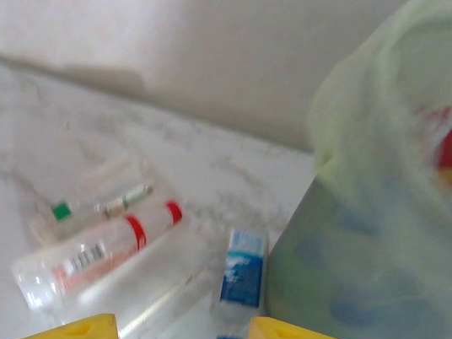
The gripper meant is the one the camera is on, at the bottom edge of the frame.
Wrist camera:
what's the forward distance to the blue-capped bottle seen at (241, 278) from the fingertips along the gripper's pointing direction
I'd say 0.220 metres.
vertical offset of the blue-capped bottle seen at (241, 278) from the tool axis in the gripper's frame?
Shift 0.147 metres down.
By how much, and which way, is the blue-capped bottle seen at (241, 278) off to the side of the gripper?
Just about 0.061 metres right.
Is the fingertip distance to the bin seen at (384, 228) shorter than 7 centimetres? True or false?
False.
